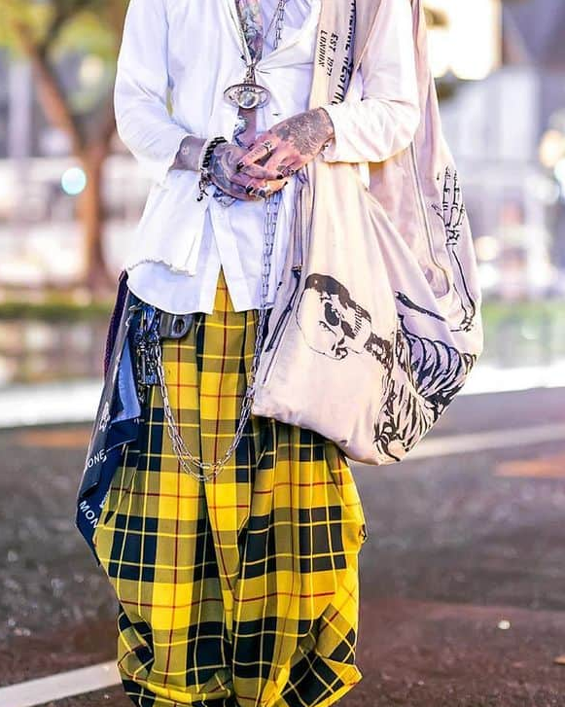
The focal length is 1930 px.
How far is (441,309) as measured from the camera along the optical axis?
3.78 m

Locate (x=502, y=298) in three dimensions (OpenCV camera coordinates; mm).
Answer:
(3589, -907, 31632)

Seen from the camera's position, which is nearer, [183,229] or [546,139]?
[183,229]

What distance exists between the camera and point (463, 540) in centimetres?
833

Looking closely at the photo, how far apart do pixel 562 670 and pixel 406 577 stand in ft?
6.27

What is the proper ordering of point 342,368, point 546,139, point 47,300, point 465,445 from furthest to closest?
point 546,139 > point 47,300 > point 465,445 > point 342,368

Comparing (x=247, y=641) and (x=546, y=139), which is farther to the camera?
(x=546, y=139)

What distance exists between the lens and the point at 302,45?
375 cm

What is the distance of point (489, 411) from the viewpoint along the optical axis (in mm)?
17151

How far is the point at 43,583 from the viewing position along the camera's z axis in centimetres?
697

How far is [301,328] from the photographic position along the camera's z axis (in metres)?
3.57

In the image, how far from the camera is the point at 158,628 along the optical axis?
368 centimetres

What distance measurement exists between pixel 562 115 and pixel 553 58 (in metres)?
1.81

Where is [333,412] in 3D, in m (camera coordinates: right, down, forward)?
(0.09, 0.11, 3.59)

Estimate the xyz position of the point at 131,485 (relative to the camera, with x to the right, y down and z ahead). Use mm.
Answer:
(-291, 255, 3738)

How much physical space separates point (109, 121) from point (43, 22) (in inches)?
75.5

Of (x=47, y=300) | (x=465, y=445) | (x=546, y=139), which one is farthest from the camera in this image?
(x=546, y=139)

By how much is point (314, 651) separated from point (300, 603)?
134mm

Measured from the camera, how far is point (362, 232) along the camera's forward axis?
146 inches

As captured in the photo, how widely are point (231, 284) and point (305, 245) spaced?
159mm

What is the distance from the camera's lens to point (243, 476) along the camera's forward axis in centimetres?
369

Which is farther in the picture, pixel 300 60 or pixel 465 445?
pixel 465 445

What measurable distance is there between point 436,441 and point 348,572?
9797mm
